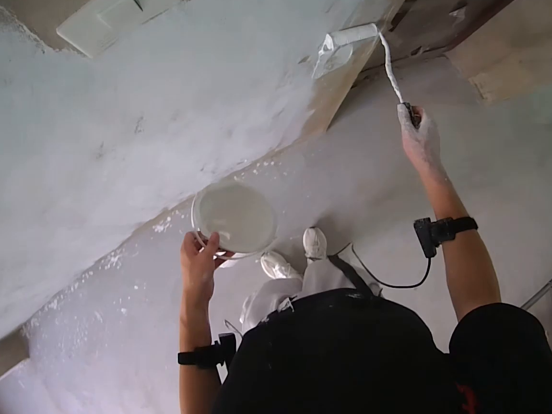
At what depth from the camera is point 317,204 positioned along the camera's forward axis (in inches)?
57.59

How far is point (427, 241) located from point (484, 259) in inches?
4.26

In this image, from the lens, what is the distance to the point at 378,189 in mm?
1460

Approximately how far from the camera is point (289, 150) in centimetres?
146.4

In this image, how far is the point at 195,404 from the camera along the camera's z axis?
1.212ft

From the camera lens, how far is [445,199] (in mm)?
414

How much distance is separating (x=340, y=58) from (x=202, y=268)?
54.2cm

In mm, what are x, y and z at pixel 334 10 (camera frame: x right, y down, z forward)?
(82, -333, 408)

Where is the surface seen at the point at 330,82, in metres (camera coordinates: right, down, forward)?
(0.140, -0.351, 0.763)

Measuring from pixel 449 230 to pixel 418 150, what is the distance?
14.4 centimetres

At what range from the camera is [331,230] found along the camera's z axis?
1.438 meters

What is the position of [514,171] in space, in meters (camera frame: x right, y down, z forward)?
(1.400, -0.271, 1.332)

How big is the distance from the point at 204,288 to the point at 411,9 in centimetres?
110.5

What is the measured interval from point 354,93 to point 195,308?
1437 mm

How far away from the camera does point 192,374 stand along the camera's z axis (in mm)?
393

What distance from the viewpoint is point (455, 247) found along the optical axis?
397 millimetres

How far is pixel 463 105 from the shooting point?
1.437m
